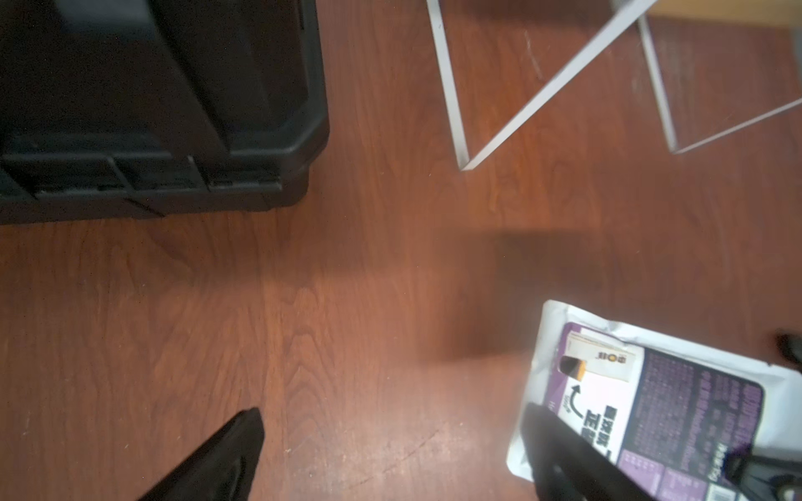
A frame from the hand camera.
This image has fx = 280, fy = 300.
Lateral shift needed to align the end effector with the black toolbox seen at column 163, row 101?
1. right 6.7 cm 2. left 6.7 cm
2

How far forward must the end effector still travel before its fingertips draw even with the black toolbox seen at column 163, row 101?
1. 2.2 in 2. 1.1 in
2

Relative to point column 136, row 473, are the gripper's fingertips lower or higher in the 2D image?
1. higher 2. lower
1

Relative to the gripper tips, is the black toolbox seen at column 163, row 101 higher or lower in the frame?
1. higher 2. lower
1

